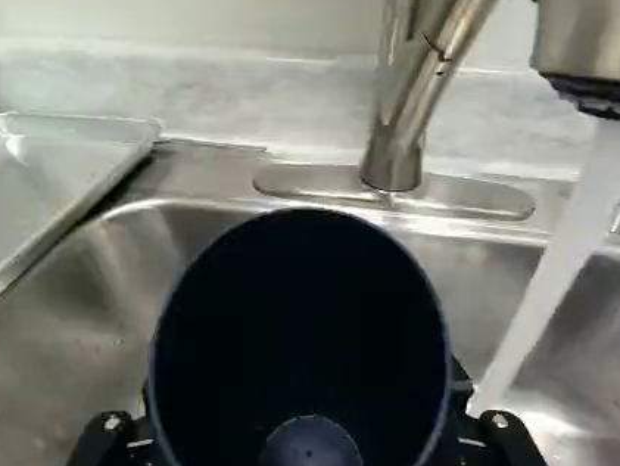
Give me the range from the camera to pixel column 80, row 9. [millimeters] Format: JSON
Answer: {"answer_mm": 388}
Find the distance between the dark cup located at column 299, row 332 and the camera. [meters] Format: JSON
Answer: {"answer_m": 0.148}
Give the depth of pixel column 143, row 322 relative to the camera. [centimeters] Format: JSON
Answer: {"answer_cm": 35.9}
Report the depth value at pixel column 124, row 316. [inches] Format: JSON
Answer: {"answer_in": 13.4}
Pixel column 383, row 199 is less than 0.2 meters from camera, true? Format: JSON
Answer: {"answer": false}
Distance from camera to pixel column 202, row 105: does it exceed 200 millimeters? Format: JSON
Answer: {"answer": true}
